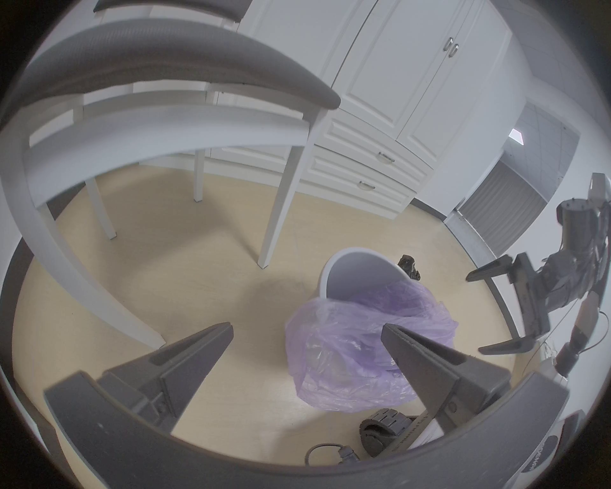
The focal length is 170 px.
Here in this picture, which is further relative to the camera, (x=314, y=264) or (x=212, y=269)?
(x=314, y=264)

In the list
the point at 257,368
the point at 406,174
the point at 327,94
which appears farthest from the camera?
the point at 406,174

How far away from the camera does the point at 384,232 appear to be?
927 mm

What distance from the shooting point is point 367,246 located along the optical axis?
0.76 m

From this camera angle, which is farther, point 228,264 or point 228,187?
point 228,187

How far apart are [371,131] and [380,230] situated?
54.1 cm

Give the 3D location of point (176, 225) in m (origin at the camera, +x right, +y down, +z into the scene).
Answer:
(-0.411, -0.064, 0.443)

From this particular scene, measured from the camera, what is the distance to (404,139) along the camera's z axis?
25.98 inches

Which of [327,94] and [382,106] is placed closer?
[327,94]

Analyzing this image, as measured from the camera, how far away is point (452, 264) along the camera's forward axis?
1124 millimetres

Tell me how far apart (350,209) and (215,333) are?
3.169 ft

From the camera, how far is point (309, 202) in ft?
2.70

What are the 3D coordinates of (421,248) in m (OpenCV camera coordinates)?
(0.817, 0.019, 1.016)

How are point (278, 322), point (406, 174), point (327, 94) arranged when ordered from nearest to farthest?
1. point (327, 94)
2. point (278, 322)
3. point (406, 174)

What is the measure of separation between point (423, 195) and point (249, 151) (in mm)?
1954

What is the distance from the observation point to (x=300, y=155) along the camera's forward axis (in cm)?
24.9

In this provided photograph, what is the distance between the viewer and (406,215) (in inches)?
53.23

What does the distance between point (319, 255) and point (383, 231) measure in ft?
1.82

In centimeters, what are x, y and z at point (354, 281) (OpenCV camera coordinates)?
(10.3, 7.6, 33.8)

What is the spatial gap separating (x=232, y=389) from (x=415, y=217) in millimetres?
1823

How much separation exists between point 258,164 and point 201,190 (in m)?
0.29

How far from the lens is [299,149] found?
9.61 inches

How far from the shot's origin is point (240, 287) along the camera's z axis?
405 millimetres
